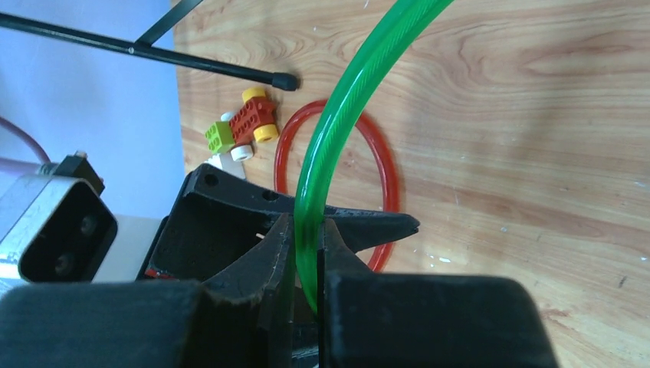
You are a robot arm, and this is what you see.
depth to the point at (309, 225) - 132 millimeters
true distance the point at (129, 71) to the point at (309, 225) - 594 millimeters
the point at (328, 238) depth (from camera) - 111 millimeters
